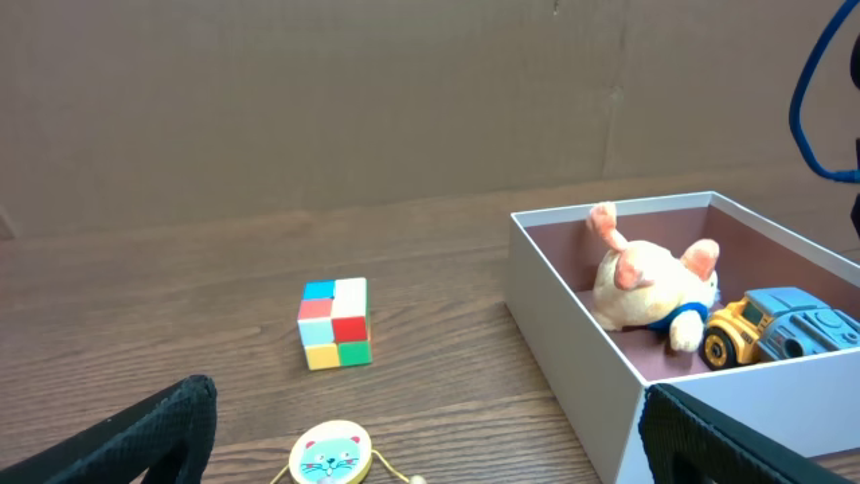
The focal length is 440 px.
The planar move that aligns the end effector with the box at [793, 397] is 186mm right and 96mm down.
For alignment with the cube at [332, 308], the direction of travel is left.
The fingertips would come level with the box at [793, 397] after a forward move of 94mm.
The camera is separated from the cube at [332, 308] by 323mm.
